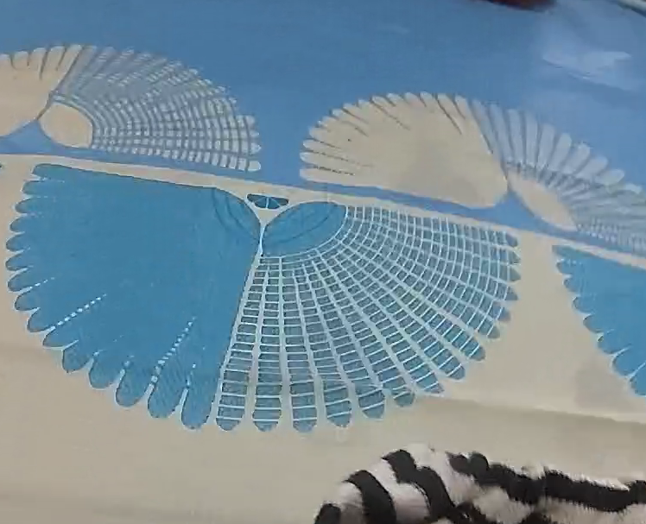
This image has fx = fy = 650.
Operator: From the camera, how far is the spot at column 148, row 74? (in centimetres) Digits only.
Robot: 36.2
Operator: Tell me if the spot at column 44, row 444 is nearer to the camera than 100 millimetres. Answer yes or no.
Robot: no
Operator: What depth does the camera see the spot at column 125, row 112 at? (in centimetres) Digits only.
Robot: 33.0
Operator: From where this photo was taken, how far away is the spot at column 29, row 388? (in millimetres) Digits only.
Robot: 207
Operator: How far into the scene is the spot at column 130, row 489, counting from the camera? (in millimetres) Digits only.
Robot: 189
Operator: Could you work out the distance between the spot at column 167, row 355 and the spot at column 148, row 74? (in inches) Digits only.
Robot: 8.1
